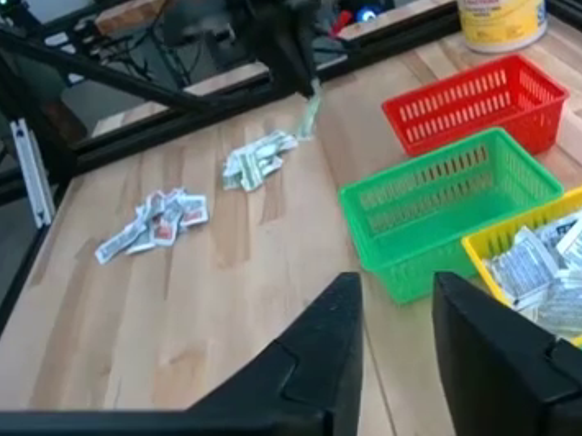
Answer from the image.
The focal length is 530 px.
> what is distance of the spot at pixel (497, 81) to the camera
Around 53.6 cm.
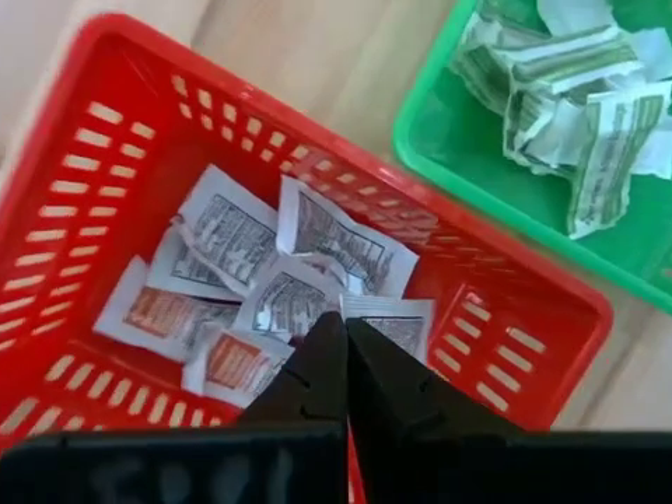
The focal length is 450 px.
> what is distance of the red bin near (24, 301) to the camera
Around 11.7 cm.
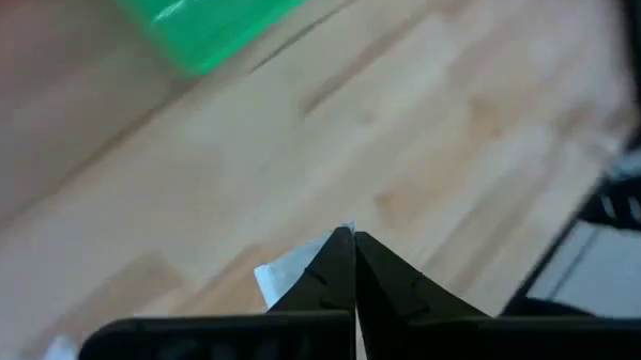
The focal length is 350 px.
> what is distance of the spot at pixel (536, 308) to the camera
Around 41.6 cm.
